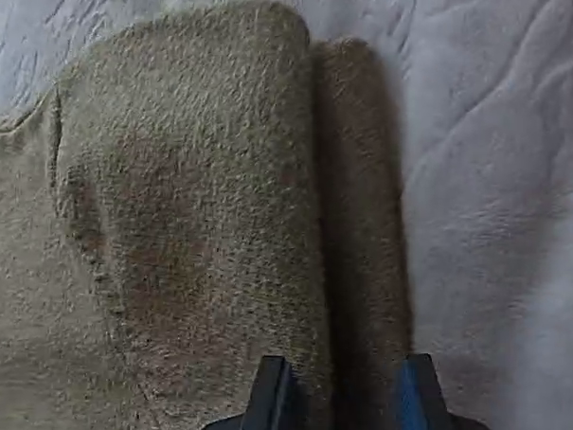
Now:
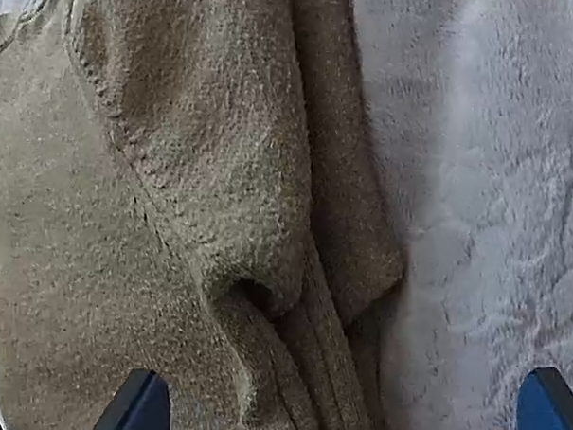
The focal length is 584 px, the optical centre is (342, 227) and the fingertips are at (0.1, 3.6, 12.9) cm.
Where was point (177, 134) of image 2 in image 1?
[192, 362]
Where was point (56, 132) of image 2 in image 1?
[36, 292]
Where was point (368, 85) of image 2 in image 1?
[419, 360]
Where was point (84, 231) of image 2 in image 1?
[75, 423]
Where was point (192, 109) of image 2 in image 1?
[206, 342]
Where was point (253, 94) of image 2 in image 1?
[277, 358]
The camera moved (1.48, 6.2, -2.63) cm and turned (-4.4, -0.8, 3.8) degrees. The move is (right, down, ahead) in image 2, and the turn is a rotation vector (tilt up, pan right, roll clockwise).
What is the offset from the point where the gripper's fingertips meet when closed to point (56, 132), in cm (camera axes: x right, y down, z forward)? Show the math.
Same point in image 1: (36, 292)
Lens distortion: too large to triangulate
Depth by eye: about 22.4 cm
Right of the camera: about -12.1 cm
Down from the camera: about -4.0 cm
From the fingertips = (right, down, depth) - fingertips = (-12.1, -4.0, 22.4) - (0.1, 3.6, 12.9) = (-12.2, -7.6, 9.5) cm
Is that point where the fingertips would close? no
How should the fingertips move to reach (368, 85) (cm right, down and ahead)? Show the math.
Same point in image 1: (419, 360)
Lens distortion: small
With the camera's turn undone = (419, 360) rotated by (4.4, 0.8, -3.8) degrees = (433, 308)
Shift in y = 308 - 85 = 223 px
Pixels from centre = 308 - 227 = 81 px
Depth = (focal length * move down - pixels from centre * move ahead) / shift = (584 * 6.2 - 81 * (-2.63)) / 223 = (3620.8 - (-213.03)) / 223 = 3833.83 / 223 = 17.2 cm
Right of the camera = (x - centre x) * depth / focal length = (368 - 342) * 17.2 / 584 = 0.8 cm
Down from the camera = (y - centre y) * depth / focal length = (85 - 227) * 17.2 / 584 = -4.2 cm
From the fingertips = (right, down, depth) - fingertips = (0.8, -4.2, 17.2) - (0.1, 3.6, 12.9) = (0.7, -7.8, 4.3) cm
Is that point where the fingertips would close? no
